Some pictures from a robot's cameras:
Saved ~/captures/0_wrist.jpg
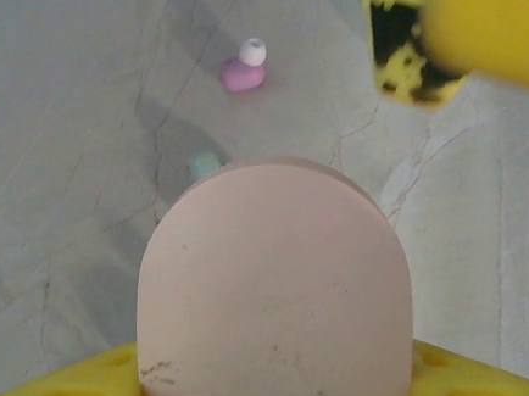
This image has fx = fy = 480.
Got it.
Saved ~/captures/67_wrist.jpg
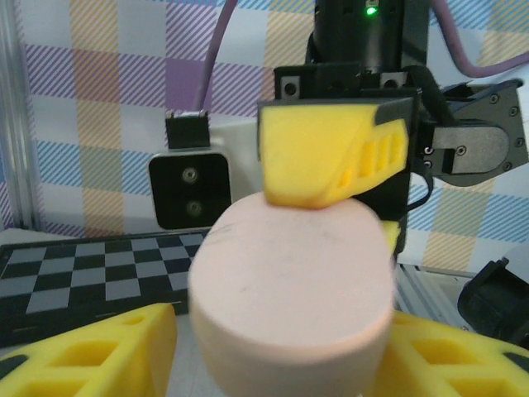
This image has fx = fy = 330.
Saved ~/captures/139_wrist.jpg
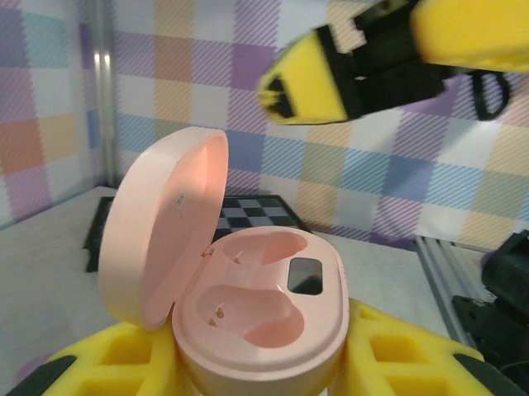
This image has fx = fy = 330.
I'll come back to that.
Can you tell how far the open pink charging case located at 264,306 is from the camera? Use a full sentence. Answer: Seen from the camera, the open pink charging case located at 264,306 lies at a depth of 2.8 inches.
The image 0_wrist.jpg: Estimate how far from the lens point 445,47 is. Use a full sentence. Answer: The depth of point 445,47 is 1.7 inches.
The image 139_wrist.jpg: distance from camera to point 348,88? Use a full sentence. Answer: From where the picture was taken, point 348,88 is about 8.2 inches away.
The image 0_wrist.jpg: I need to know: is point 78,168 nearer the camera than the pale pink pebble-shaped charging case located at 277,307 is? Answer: no
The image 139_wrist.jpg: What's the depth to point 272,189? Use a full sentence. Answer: From the lens, point 272,189 is about 29.2 inches away.
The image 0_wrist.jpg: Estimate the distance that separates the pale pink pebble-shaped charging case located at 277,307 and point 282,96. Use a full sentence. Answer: As the crow flies, the pale pink pebble-shaped charging case located at 277,307 to point 282,96 is 6.8 inches.
